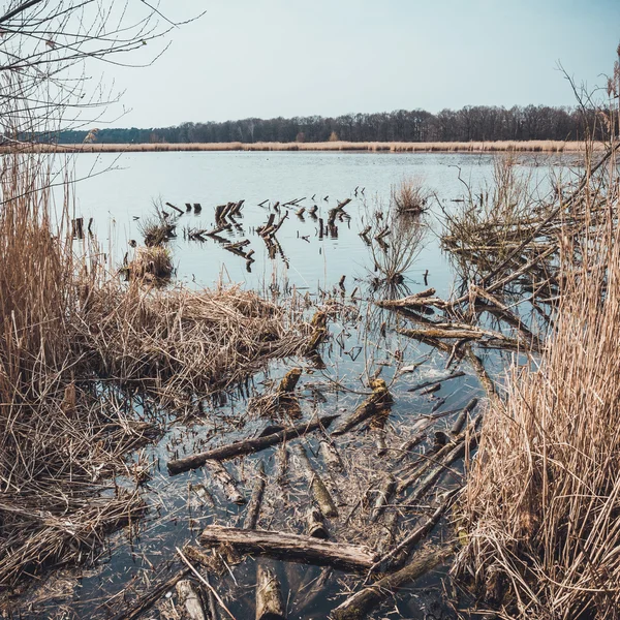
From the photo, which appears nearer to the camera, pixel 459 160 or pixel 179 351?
pixel 179 351

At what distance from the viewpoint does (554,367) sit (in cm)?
268

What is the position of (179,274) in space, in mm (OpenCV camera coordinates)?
(-2931, -799, 11477)

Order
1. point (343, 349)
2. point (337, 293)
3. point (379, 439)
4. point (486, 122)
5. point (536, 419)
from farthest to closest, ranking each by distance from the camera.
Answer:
point (486, 122) > point (337, 293) > point (343, 349) > point (379, 439) > point (536, 419)

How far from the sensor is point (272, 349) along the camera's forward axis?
20.5ft

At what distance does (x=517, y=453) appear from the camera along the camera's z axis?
2535mm

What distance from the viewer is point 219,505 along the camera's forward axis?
3.40 metres

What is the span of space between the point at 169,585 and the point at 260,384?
2826 millimetres

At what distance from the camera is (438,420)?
15.0ft

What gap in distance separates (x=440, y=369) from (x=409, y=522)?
111 inches

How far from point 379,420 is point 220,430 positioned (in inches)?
55.6

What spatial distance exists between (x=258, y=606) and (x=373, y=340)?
4573 mm

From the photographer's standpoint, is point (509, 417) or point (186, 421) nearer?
point (509, 417)

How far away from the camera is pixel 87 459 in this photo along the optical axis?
3666mm

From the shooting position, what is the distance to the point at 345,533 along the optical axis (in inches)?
121

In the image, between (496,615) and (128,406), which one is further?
(128,406)

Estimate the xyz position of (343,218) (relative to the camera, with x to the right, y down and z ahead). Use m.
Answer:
(1.24, -3.38, 18.92)

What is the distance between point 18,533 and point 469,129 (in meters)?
80.5

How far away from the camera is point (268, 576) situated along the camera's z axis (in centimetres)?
274

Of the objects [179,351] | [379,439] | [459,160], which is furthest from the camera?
[459,160]

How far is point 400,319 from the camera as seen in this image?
25.5ft

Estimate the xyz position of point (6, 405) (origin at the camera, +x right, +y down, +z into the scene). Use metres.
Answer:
(-2.12, 0.67, 3.58)

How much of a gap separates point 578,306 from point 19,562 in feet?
10.8
